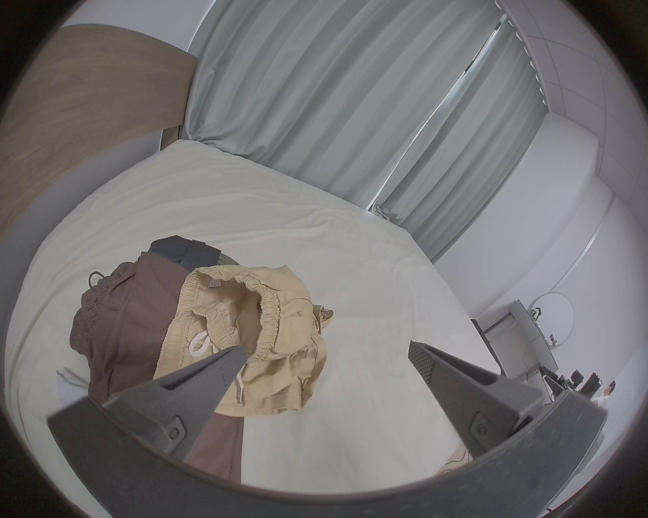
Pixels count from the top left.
How big is the depth gap between the point at [306, 210] and the point at [280, 333]? Tell me briefly.
by 57.5 centimeters

If I'm looking through this camera, how far away is the point at [267, 185]? Tell me briefly.
The point at [267, 185] sits about 77.8 centimeters away.

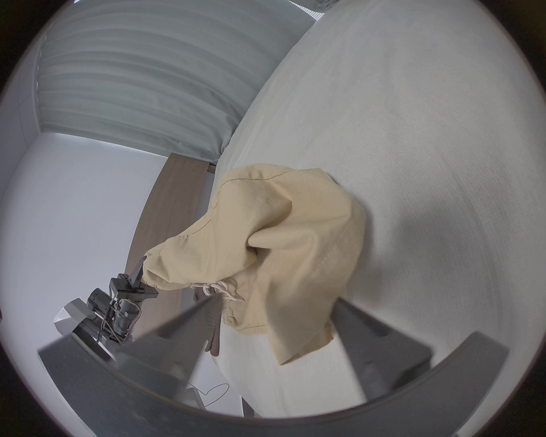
If I'm looking through this camera, how far away is the point at [155, 204]? Tell me briefly.
The point at [155, 204] sits about 90.9 centimeters away.

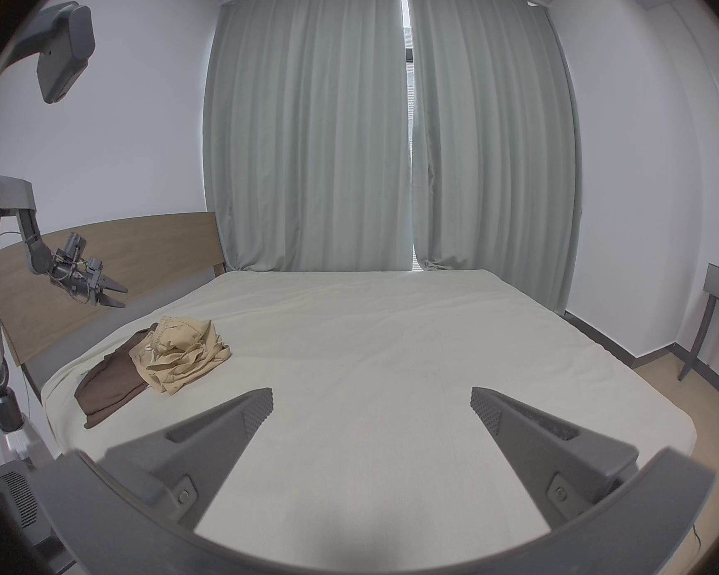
If I'm looking through this camera, how far away is the point at [352, 174]? Tell me briefly.
The point at [352, 174] sits about 127.7 centimeters away.

